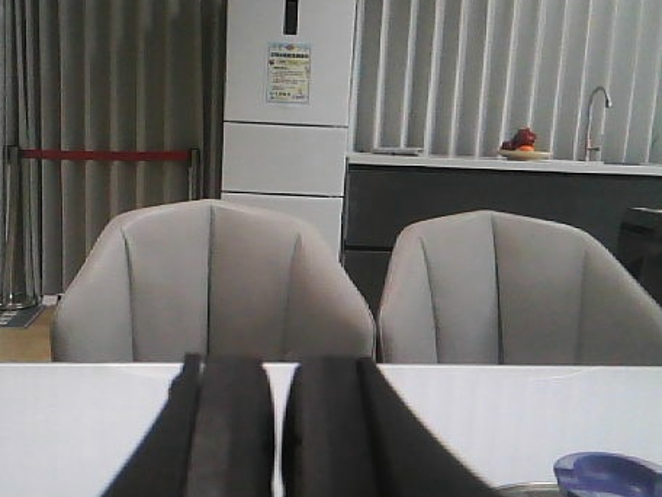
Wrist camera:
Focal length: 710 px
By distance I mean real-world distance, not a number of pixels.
spatial distance point (495, 228) to point (203, 321): 541mm
estimated depth of point (203, 321): 1160mm
point (524, 429) vs point (495, 228) nearer: Point (524, 429)
distance from camera to point (285, 273): 1160mm
dist point (172, 209) to point (84, 454): 613mm
